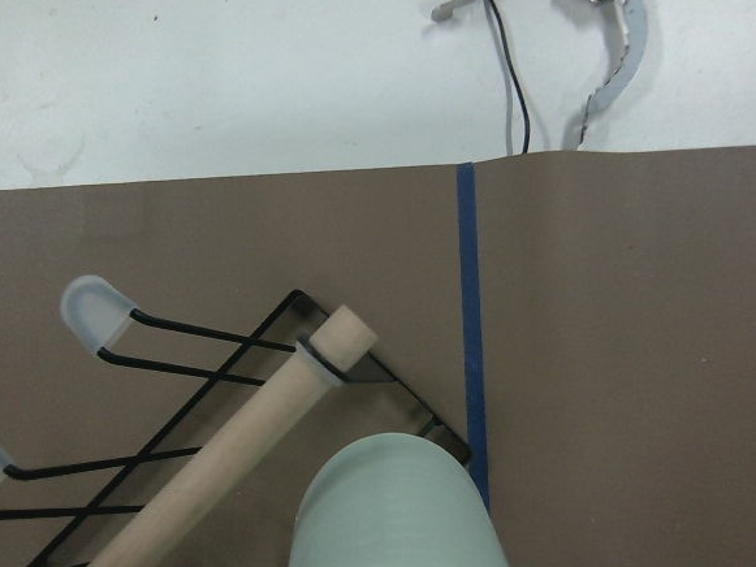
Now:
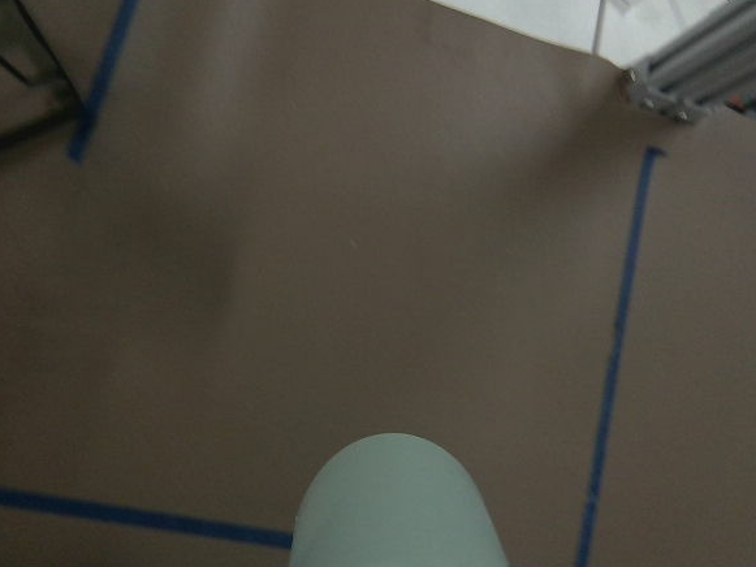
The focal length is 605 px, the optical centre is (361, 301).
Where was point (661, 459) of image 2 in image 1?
out of view
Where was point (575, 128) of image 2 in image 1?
out of view
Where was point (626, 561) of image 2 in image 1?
out of view
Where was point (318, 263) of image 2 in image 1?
out of view
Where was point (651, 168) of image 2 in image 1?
out of view
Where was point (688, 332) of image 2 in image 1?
out of view
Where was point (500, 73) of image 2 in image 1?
out of view
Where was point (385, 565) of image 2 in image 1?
moved
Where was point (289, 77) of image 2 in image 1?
[691, 331]
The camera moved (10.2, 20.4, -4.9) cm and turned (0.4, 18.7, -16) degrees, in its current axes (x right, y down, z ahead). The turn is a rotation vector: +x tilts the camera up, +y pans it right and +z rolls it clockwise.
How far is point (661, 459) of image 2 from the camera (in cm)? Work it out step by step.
In image 1: out of view, so can't triangulate
Depth ~ 44.6 cm
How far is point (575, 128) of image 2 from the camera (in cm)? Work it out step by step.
In image 1: out of view, so can't triangulate
Depth ~ 46.2 cm
